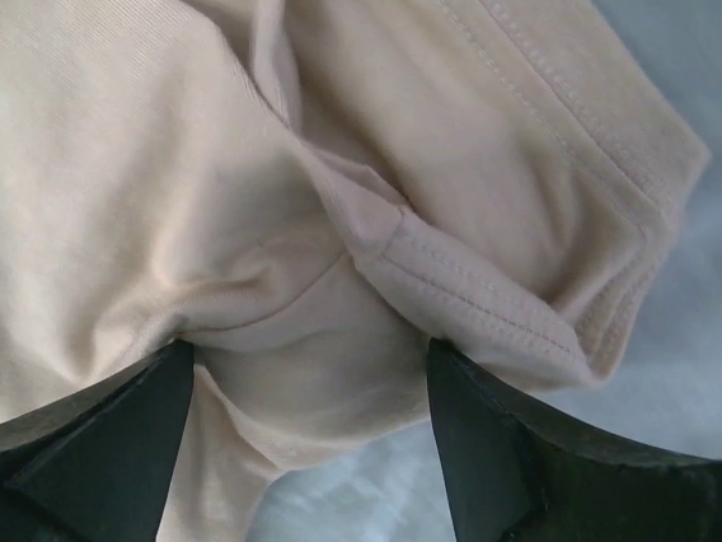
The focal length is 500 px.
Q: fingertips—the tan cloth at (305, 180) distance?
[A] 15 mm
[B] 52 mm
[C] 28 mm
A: [B] 52 mm
